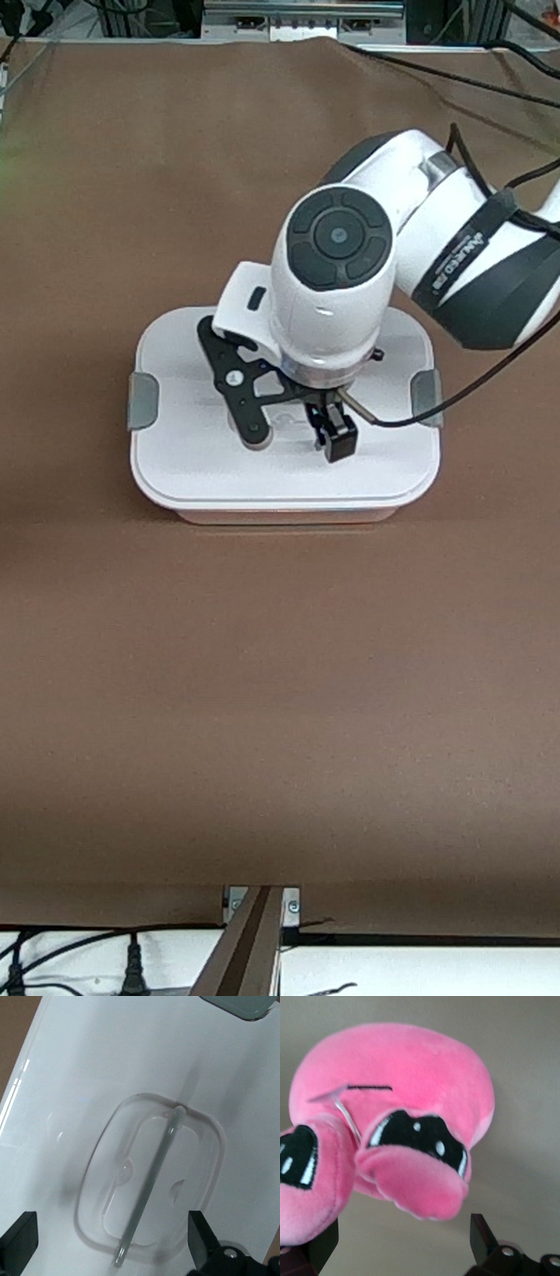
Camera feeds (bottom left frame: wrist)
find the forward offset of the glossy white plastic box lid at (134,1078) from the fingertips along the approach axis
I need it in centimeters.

2.9 cm.

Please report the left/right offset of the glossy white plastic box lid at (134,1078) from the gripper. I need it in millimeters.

Estimate: 14 mm to the right.

